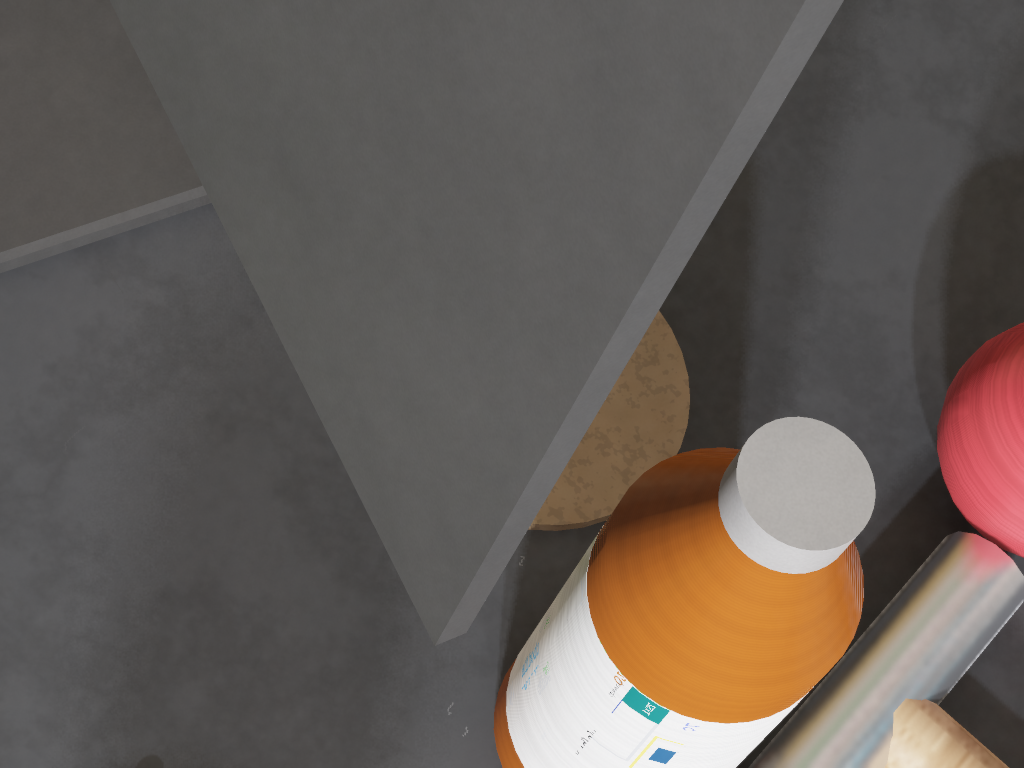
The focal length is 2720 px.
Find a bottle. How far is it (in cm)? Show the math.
Location: (697, 609)
Edges: (590, 545), (809, 690)
Size in the image = sqrt((809 - 590)^2 + (690 - 545)^2) = 263 px
Actual size: about 5.9 cm
Distance = focal length * actual size / size in the image = 2720 * 5.9 / 263 = 61.0 cm
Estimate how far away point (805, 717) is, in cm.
69.4
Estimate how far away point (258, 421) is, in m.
0.72
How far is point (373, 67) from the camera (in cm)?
51.8
